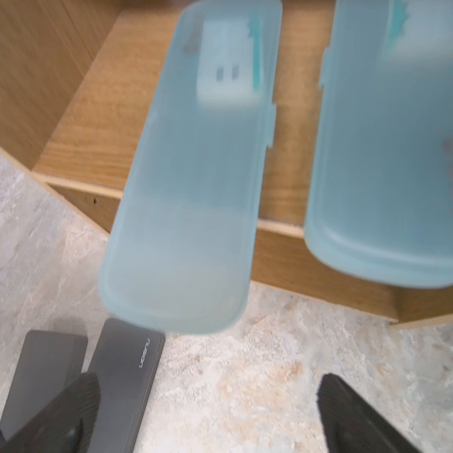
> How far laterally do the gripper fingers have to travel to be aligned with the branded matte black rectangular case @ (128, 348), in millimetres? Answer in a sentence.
In the left-right direction, the branded matte black rectangular case @ (128, 348) is displaced from the claw by 96 mm left.
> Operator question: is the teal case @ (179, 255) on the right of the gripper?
Nope
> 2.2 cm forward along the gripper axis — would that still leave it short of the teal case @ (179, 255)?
Yep
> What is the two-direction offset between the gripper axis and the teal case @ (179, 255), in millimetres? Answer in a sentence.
In the gripper's frame, pointing the fingers straight at the teal case @ (179, 255) calls for a shift of 20 mm left and 24 mm up.
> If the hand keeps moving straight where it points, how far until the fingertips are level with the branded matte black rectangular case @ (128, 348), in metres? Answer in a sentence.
The axial distance from the jaws to the branded matte black rectangular case @ (128, 348) is 0.140 m.
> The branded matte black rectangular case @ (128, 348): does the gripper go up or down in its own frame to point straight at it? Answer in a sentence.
For pointing at the branded matte black rectangular case @ (128, 348), the required vertical shift in the gripper frame is down.
